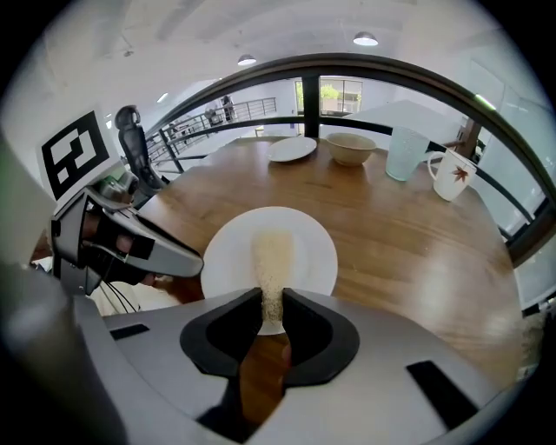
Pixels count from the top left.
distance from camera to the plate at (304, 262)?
Roughly 13.9 centimetres
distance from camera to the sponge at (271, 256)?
Roughly 12.3 centimetres
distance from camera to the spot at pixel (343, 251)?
Roughly 14.4 centimetres
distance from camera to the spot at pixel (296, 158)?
Roughly 27.9 centimetres
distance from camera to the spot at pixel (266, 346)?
Roughly 9.5 centimetres
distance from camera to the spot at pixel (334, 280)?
Roughly 11.5 centimetres
